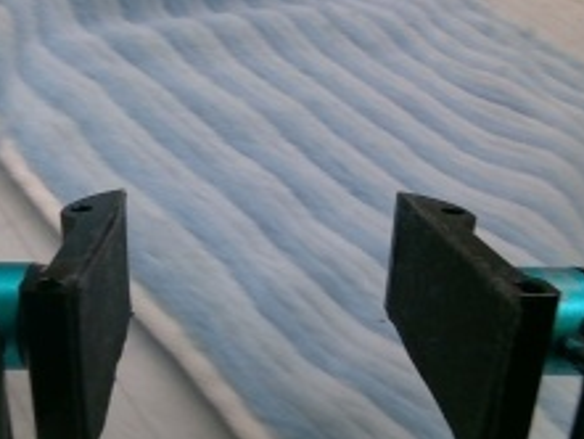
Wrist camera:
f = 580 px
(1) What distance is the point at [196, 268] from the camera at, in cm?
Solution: I'd say 15.0 cm.
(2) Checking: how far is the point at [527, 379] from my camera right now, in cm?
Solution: 7.6 cm.
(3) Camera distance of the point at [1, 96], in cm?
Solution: Depth: 17.1 cm.
